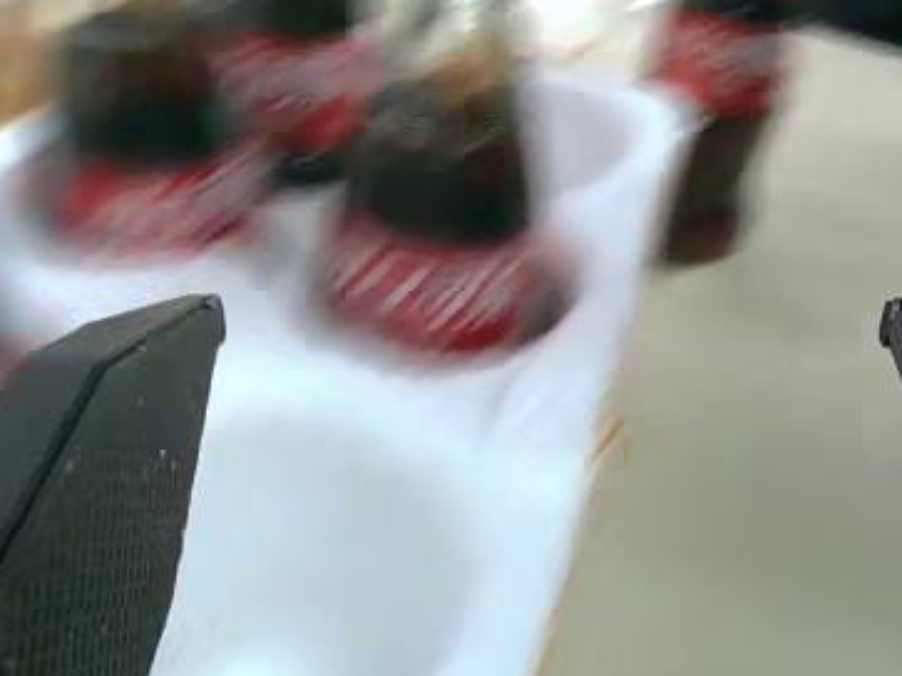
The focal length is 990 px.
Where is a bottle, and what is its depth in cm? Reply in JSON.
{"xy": [721, 53], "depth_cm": 35.7}
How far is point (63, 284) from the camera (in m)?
0.222
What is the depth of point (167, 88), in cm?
21.9
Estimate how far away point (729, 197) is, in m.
0.387
